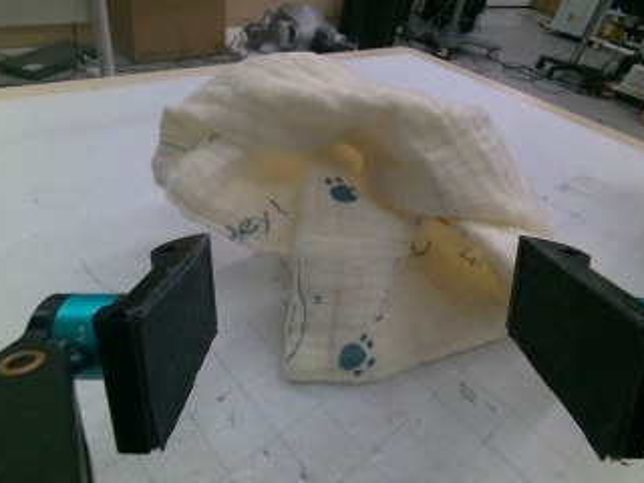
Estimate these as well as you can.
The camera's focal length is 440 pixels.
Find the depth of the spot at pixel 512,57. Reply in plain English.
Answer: The spot at pixel 512,57 sits about 3.34 meters away.
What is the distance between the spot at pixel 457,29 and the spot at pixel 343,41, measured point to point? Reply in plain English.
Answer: Somewhere around 1.51 meters.
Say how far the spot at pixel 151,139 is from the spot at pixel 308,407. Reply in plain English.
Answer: Around 0.22 meters.
